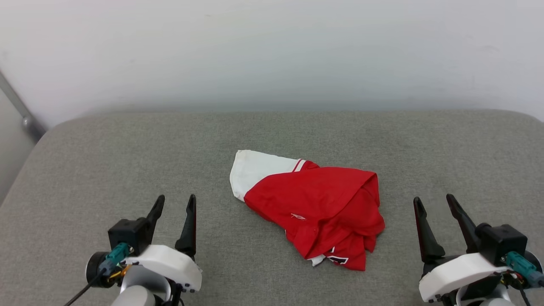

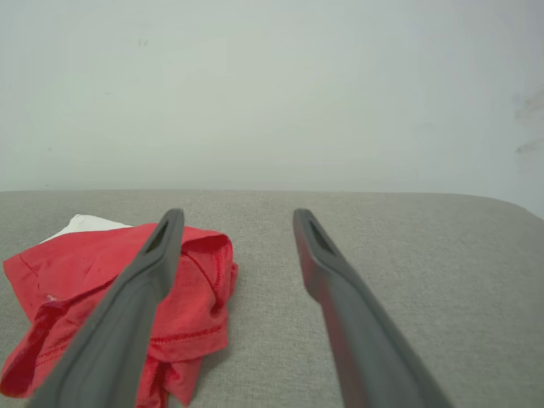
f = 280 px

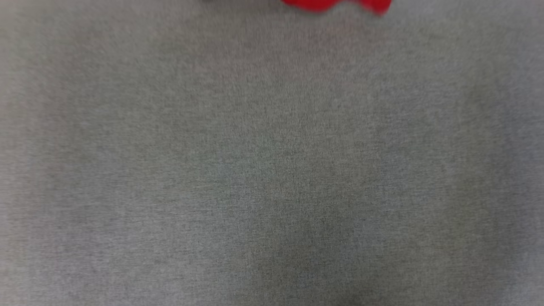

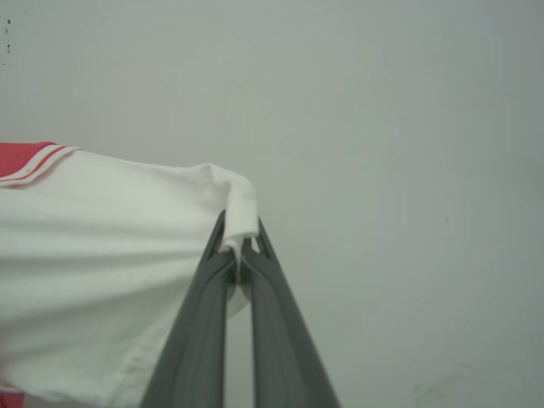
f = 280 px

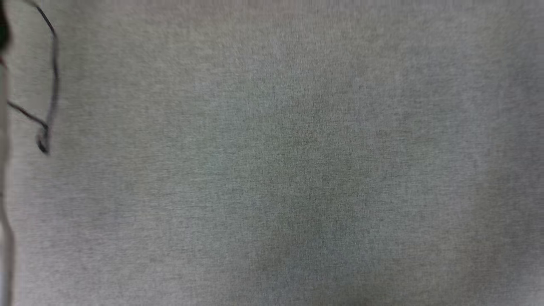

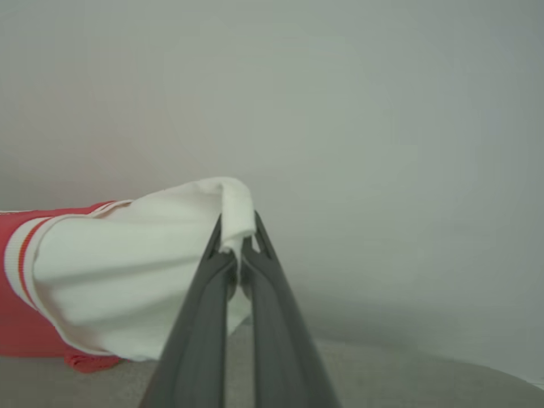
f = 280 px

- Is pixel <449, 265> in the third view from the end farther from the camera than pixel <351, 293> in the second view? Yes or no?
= yes
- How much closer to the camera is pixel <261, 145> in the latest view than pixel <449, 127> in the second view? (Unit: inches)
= 12
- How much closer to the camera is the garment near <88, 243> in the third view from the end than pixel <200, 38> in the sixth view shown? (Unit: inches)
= 3
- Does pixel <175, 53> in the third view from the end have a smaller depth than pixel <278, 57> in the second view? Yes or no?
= yes
